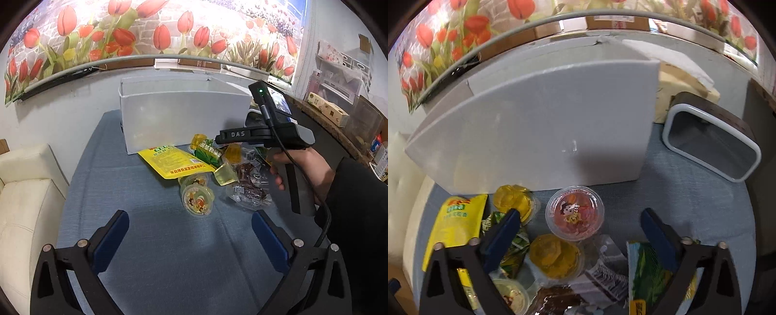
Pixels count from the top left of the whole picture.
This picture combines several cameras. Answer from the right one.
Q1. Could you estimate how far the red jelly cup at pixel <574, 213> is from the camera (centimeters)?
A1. ~11.1 centimeters.

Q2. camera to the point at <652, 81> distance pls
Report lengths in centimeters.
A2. ~6.5 centimeters.

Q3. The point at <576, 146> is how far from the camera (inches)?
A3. ~4.2 inches.

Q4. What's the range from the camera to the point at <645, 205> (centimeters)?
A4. ~13.4 centimeters.

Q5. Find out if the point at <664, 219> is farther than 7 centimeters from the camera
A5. Yes.

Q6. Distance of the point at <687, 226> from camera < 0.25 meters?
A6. Yes.

